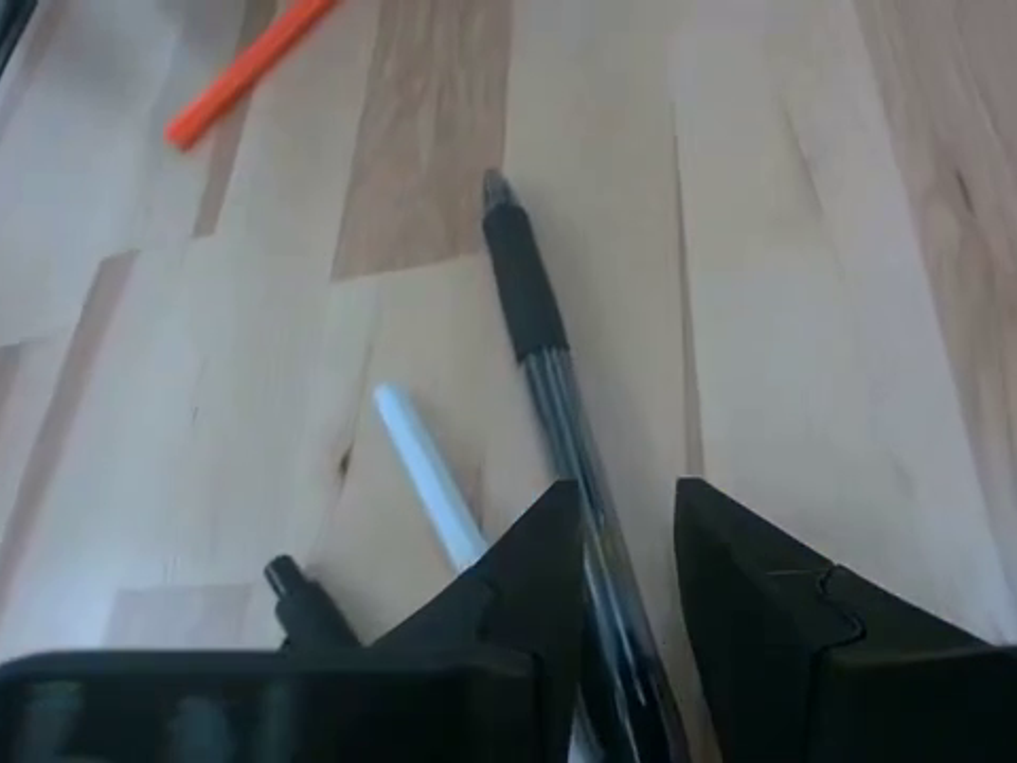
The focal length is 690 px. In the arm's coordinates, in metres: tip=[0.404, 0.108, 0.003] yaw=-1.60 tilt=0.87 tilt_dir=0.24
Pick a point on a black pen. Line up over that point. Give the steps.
Black pen: pixel (626, 685)
Where the gripper would land: (649, 529)
Offset right in the image ≈ -0.004 m
Offset up in the image ≈ -0.026 m
Image right, in the arm's axes = (cos(yaw), sin(yaw)) = (cos(-1.60), sin(-1.60)) = (-0.029, -1.000)
Image up, in the arm's axes = (-sin(yaw), cos(yaw)) = (1.000, -0.029)
Move = offset right × image right + offset up × image up = -0.004 × (-0.029, -1.000) + (-0.026) × (1.000, -0.029) = (-0.026, 0.005) m
New position = tip + move = (0.404, 0.108) + (-0.026, 0.005) = (0.378, 0.113) m
Distance to move = √((-0.026)² + 0.005²) = 0.026 m
Lined up before the move (within 0.02 m)? 0.026 ≥ 0.02, so no
